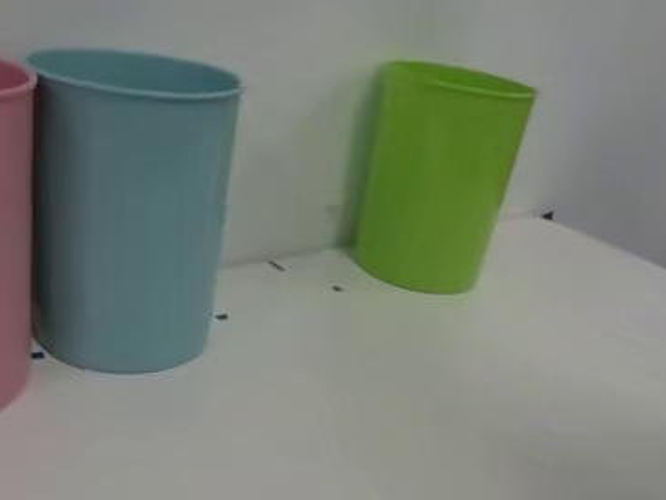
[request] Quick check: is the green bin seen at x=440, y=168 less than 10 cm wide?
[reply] Nope.
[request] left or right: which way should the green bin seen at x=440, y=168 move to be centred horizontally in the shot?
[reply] Left.
